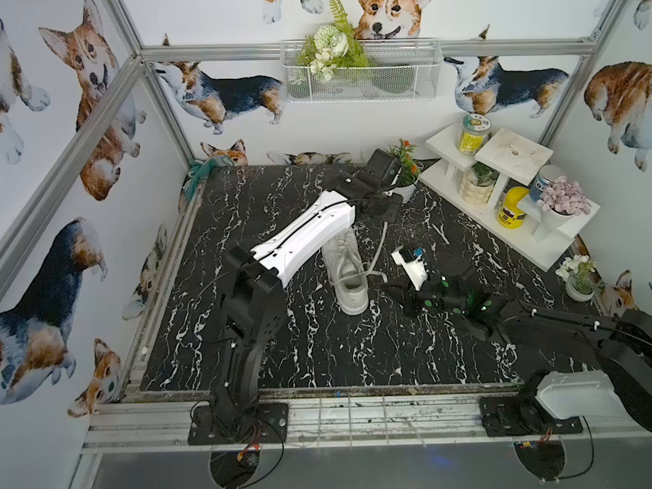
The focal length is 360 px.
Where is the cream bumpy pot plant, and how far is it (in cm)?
(475, 186), 105.5 cm
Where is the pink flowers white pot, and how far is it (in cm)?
(564, 199), 80.4 cm
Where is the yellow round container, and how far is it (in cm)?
(509, 216), 100.9 cm
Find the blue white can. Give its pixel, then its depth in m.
(546, 176), 0.870 m
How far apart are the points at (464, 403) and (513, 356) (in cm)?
16.3
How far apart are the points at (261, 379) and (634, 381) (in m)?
0.689
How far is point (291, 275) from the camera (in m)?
0.528
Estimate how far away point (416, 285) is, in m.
0.741
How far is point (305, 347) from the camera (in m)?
0.856
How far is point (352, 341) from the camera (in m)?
0.864
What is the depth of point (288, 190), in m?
1.176
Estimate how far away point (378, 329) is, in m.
0.880
